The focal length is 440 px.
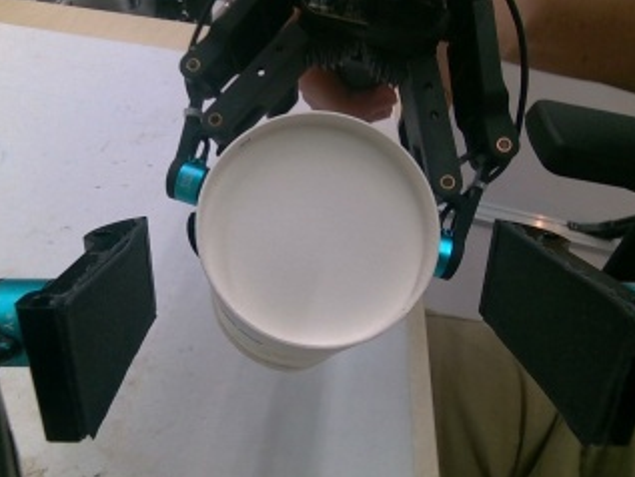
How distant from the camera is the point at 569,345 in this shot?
7.8 cm

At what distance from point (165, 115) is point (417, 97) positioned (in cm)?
28.4

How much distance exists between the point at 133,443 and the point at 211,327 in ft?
0.23

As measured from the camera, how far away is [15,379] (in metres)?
0.21

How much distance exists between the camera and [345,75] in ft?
0.67

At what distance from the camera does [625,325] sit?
68mm

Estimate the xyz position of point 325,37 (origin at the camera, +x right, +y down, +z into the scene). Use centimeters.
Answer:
(0.3, -7.2, 15.6)

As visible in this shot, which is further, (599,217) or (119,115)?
(599,217)

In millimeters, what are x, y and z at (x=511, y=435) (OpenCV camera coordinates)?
(137, 141, 321)

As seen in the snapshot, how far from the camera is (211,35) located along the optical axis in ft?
0.50

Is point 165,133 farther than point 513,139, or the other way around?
point 165,133

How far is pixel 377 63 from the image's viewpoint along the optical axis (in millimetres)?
160

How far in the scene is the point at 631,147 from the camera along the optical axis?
345 mm

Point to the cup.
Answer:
(315, 239)

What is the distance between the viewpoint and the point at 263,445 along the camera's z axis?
20.7 cm

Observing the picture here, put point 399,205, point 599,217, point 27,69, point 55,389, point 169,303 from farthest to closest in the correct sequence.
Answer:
point 599,217
point 27,69
point 169,303
point 399,205
point 55,389

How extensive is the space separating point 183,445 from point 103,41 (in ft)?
1.44

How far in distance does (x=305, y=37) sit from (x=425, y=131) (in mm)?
54
